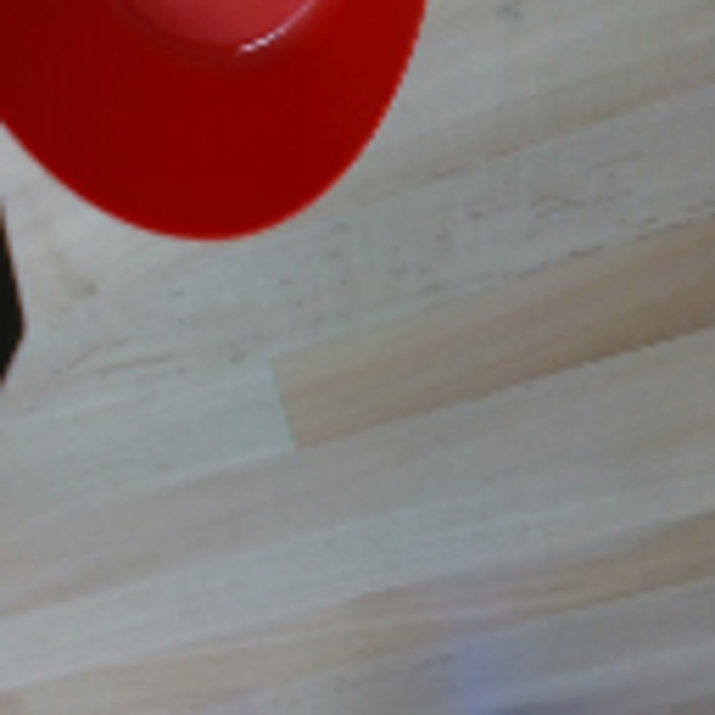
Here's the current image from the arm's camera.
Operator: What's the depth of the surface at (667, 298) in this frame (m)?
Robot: 0.243 meters
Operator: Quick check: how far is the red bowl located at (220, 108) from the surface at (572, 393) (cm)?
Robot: 15.2 centimeters
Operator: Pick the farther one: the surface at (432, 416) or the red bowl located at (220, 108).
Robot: the surface at (432, 416)
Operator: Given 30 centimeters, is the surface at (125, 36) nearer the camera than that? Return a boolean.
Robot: true
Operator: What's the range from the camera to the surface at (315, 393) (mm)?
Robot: 261 millimeters
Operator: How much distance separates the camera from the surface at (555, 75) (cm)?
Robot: 20.6 centimeters
